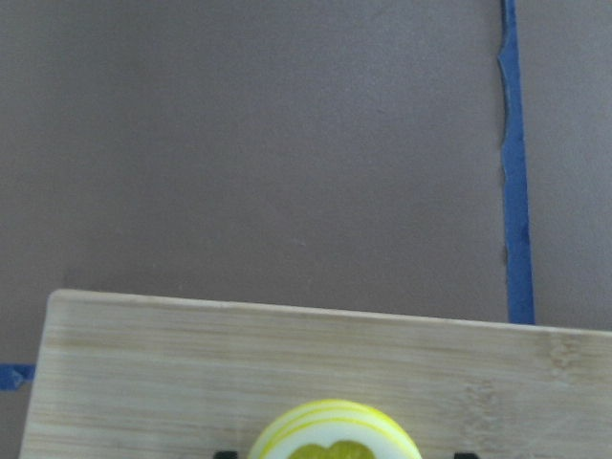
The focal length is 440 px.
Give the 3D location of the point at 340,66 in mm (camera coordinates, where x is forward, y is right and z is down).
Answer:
(198, 15, -73)

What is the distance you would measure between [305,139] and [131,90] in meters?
0.08

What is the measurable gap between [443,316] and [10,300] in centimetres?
17.5

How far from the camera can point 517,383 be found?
15.3 cm

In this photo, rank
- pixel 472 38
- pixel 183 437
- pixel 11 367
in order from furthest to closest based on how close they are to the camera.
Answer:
1. pixel 472 38
2. pixel 11 367
3. pixel 183 437

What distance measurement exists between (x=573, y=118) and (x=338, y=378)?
0.492 feet

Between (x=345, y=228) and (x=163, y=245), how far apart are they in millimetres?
76

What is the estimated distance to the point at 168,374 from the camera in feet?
0.51

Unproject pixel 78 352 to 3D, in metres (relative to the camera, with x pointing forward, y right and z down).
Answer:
(0.157, -0.081, 0.044)

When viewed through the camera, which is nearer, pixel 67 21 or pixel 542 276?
pixel 542 276

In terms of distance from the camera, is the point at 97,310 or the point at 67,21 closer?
the point at 97,310

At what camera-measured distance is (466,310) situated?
176mm

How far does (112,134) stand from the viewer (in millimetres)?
193

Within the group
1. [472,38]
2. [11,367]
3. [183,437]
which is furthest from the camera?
[472,38]

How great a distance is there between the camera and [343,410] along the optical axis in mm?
139

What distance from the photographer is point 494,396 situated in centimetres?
15.3

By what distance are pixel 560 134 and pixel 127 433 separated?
8.18 inches

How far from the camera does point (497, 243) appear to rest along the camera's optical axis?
0.18 meters

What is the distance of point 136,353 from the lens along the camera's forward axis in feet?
0.52

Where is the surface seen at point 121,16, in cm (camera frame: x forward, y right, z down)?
(20.4, -8.6, -9.8)

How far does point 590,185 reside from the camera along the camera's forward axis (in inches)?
7.33

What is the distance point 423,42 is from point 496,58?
0.03m

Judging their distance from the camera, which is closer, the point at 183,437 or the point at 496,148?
the point at 183,437
